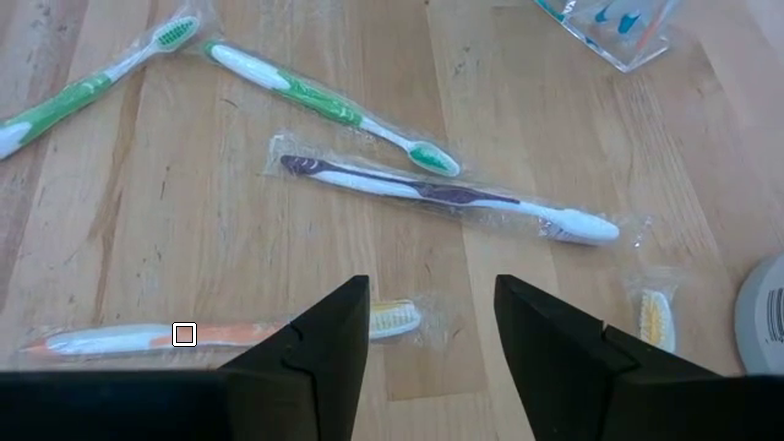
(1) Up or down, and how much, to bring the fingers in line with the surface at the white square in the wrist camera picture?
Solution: down by 60 millimeters
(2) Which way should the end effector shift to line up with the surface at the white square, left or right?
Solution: left
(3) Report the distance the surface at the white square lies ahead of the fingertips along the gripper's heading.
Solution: 60 millimeters
